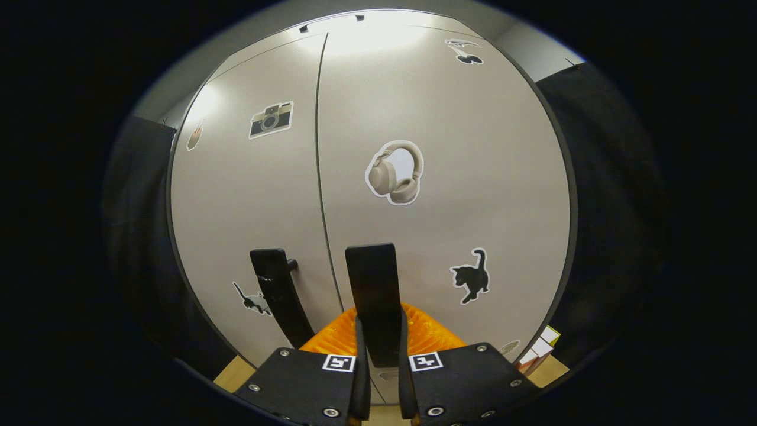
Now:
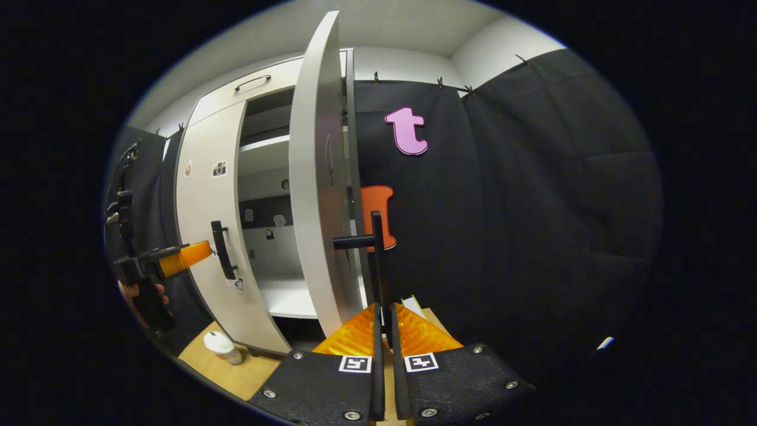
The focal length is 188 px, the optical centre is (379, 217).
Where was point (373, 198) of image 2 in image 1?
hidden
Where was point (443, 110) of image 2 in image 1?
hidden
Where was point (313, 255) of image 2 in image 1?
moved
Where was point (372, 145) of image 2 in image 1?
hidden
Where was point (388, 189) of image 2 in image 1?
hidden
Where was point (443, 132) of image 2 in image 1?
hidden
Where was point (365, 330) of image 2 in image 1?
on the gripper
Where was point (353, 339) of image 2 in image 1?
on the gripper
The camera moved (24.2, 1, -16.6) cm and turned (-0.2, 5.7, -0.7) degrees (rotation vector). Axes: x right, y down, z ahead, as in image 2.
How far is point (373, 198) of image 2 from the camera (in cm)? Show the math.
Same point in image 1: hidden, so can't triangulate
Estimated depth ≈ 75.3 cm
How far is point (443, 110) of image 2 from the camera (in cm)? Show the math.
Same point in image 1: hidden, so can't triangulate
Estimated depth ≈ 76.0 cm
